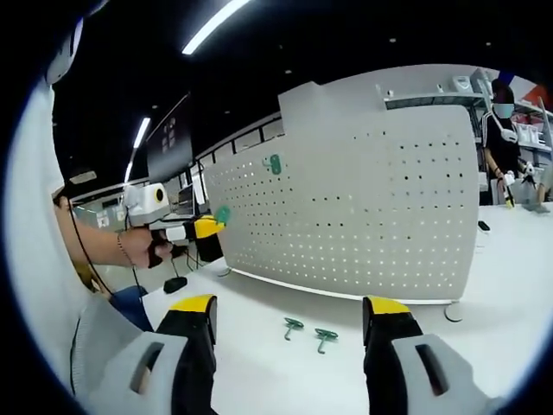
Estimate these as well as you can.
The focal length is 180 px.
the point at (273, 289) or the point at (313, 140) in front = the point at (313, 140)
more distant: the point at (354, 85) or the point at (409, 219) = the point at (354, 85)
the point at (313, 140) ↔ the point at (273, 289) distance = 38.6 cm
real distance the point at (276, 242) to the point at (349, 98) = 278.9 cm
